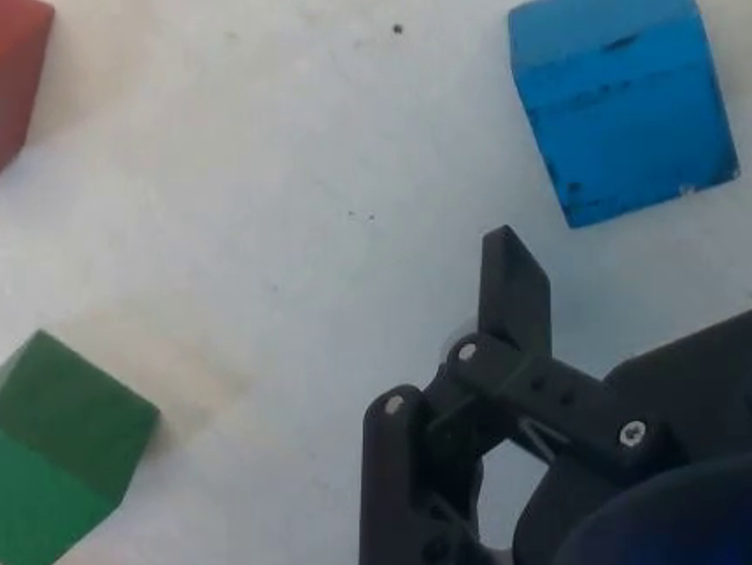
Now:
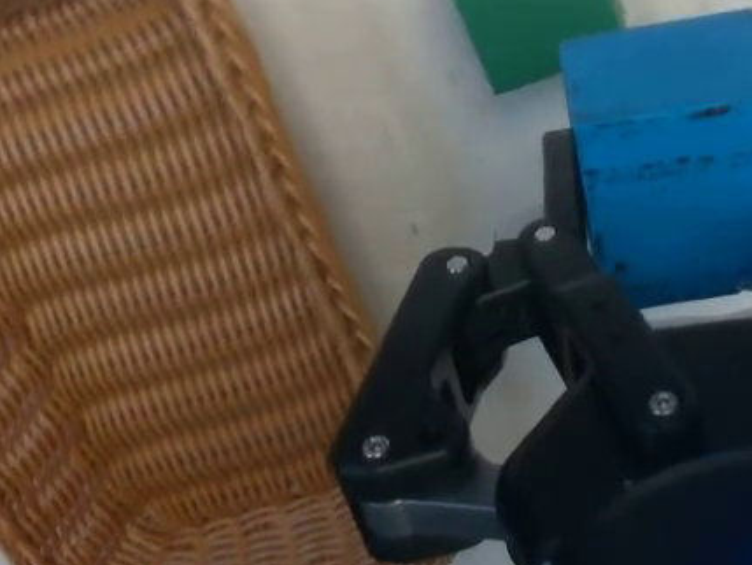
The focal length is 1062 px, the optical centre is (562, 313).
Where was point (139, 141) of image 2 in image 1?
out of view
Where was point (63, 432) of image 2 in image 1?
out of view
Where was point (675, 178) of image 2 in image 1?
moved
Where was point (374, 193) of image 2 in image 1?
out of view
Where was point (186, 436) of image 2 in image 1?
out of view
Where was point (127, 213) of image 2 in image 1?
out of view
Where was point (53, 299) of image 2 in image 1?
out of view
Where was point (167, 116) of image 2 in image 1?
out of view
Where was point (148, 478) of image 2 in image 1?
out of view
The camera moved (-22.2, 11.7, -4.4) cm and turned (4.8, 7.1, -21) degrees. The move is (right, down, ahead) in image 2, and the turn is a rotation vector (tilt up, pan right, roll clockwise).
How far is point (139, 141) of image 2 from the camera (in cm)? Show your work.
Match in image 1: out of view, so can't triangulate
Depth by eye ≈ 42.0 cm
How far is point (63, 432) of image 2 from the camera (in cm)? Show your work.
Match in image 1: out of view, so can't triangulate
Depth by eye ≈ 47.7 cm
